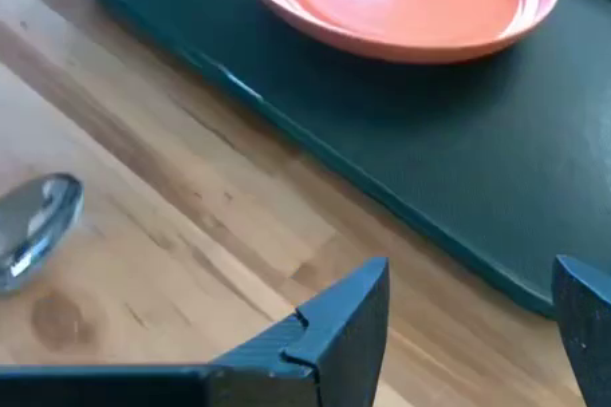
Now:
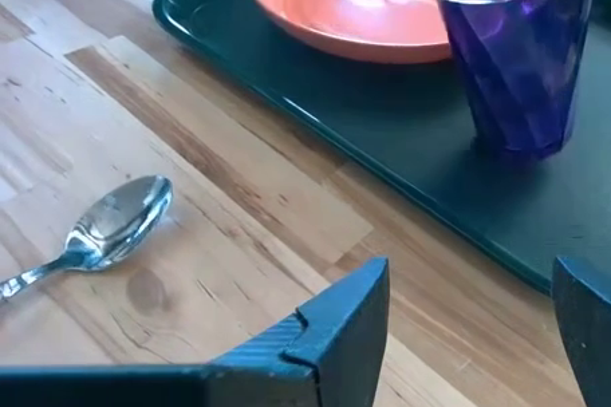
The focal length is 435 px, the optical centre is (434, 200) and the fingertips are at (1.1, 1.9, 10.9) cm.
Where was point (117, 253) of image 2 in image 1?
[14, 272]
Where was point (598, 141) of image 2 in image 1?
[583, 123]
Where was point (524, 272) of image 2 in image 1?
[505, 280]
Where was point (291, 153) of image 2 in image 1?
[236, 138]
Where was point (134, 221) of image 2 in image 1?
[35, 234]
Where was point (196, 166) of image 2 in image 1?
[119, 157]
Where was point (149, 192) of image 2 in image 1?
[52, 194]
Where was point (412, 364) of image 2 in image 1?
[386, 399]
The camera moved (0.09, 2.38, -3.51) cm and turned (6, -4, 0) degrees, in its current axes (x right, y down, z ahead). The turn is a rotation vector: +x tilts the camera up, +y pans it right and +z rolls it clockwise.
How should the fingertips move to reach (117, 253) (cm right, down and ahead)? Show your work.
In image 1: (14, 272)
Lens distortion: small
With the camera's turn undone = (14, 272) rotated by (-6, 4, 0) degrees = (61, 314)
Shift in y = 314 - 253 = 61 px
Pixels from centre = 314 - 200 = 114 px
Depth = (focal length · move down - pixels from centre · move ahead) / shift = (435 · 2.38 - 114 · (-3.51)) / 61 = (1035.3 - (-400.14)) / 61 = 1435.44 / 61 = 23.5 cm
Right of the camera ≈ -17.3 cm
Down from the camera ≈ 2.9 cm
From the fingertips = (right, down, depth) - fingertips = (-17.3, 2.9, 23.5) - (1.1, 1.9, 10.9) = (-18.4, 1.0, 12.6) cm
If I closed now, would that point be between the fingertips? no
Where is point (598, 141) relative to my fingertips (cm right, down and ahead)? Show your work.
In image 1: (583, 123)
Lens distortion: small
With the camera's turn undone = (583, 123) rotated by (-6, 4, 0) degrees = (616, 168)
Shift in y = 168 - 141 = 27 px
Pixels from centre = 168 - 200 = -32 px
Depth = (focal length · move down - pixels from centre · move ahead) / shift = (435 · 2.38 - (-32) · (-3.51)) / 27 = (1035.3 - 112.32) / 27 = 922.98 / 27 = 34.2 cm
Right of the camera = (x - centre x) · depth / focal length = (598 - 434) · 34.2 / 435 = 12.9 cm
Down from the camera = (y - centre y) · depth / focal length = (141 - 200) · 34.2 / 435 = -4.6 cm
From the fingertips = (right, down, depth) - fingertips = (12.9, -4.6, 34.2) - (1.1, 1.9, 10.9) = (11.8, -6.5, 23.3) cm
If I closed now, would that point be between the fingertips? no
